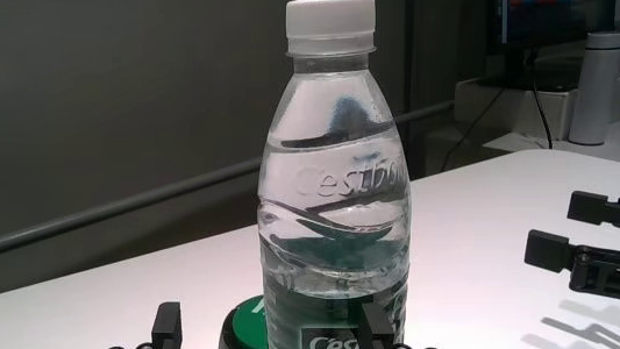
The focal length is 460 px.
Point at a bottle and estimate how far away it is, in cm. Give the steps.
Location: (334, 218)
Opposite edges: (258, 206), (410, 206)
Size in the image = 410 - 258 = 152 px
True size ≈ 6.2 cm
Depth = focal length · true size / size in the image = 460 · 6.2 / 152 = 18.8 cm
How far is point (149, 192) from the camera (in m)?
0.81
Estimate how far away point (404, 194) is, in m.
0.18
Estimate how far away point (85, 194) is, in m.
0.90
